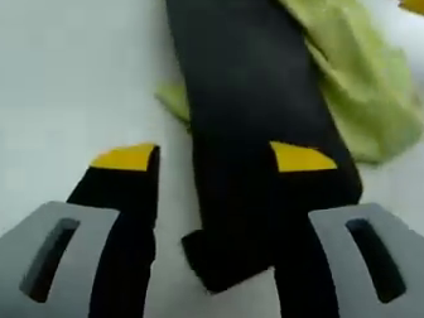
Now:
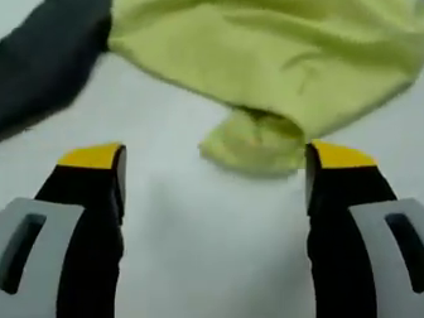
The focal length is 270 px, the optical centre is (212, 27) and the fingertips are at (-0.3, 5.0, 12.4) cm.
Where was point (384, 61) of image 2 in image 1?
[367, 125]
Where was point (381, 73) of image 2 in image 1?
[361, 135]
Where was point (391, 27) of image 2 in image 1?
[386, 95]
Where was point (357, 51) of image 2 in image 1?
[347, 101]
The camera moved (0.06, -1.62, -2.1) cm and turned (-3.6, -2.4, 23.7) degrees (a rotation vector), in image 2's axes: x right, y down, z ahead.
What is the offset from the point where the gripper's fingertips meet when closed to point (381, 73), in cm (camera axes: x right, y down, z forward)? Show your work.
Match in image 1: (361, 135)
Lens distortion: too large to triangulate
Estimated depth: about 18.4 cm
Right of the camera: about 13.6 cm
Down from the camera: about 3.7 cm
From the fingertips = (right, down, depth) - fingertips = (13.6, 3.7, 18.4) - (-0.3, 5.0, 12.4) = (13.9, -1.3, 6.0) cm
If I closed now, would that point be between the fingertips? no
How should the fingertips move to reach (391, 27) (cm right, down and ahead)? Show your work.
Match in image 1: (386, 95)
Lens distortion: noticeable, but triangulation still works here
Without the rotation = (386, 95) rotated by (3.6, 2.4, -23.7) degrees = (411, 0)
Disparity in y = 0 - 27 = -27 px
Pixels from centre = 0 - 27 = -27 px
Depth = (focal length * move down - pixels from centre * move ahead) / disparity = (270 * (-1.62) - (-27) * (-2.1)) / (-27) = (-437.4 - 56.7) / (-27) = -494.1 / (-27) = 18.3 cm
Right of the camera: about 14.5 cm
Down from the camera: about -0.1 cm
From the fingertips = (right, down, depth) - fingertips = (14.5, -0.1, 18.3) - (-0.3, 5.0, 12.4) = (14.8, -5.1, 5.9) cm
If I closed now, would that point be between the fingertips? no
